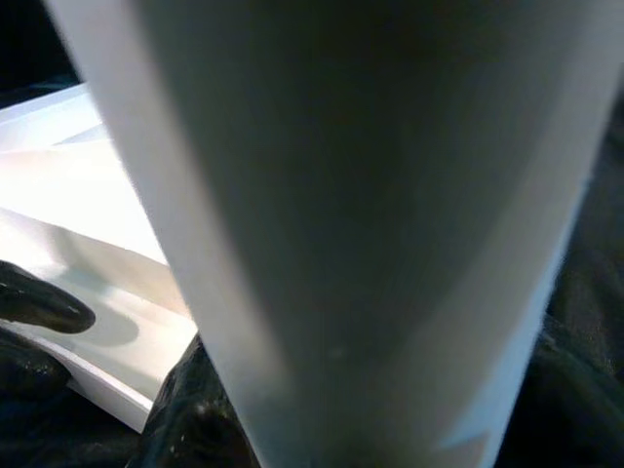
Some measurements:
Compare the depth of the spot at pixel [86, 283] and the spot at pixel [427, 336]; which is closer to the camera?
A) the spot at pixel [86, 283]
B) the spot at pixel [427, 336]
B) the spot at pixel [427, 336]

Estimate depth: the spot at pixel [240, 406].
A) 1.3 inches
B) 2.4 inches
B) 2.4 inches

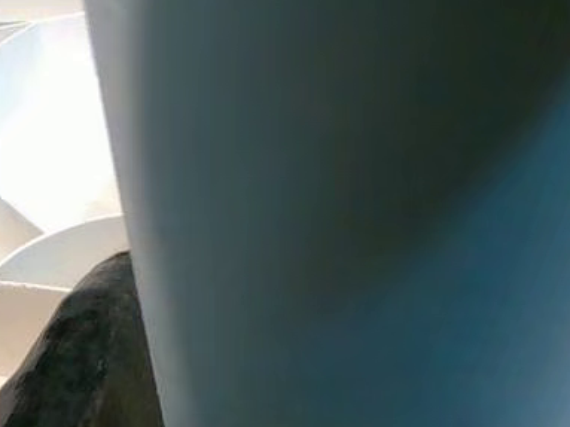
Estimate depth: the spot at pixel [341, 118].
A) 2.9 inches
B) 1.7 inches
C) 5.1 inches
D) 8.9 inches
B) 1.7 inches

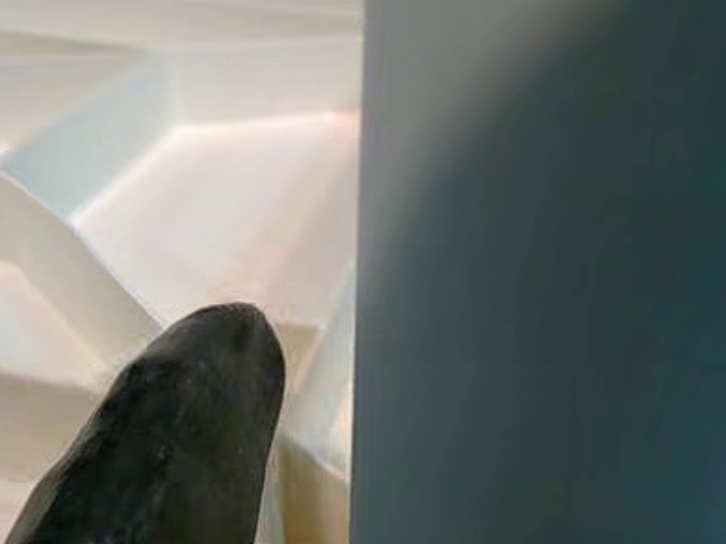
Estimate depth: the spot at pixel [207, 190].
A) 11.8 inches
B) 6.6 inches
B) 6.6 inches

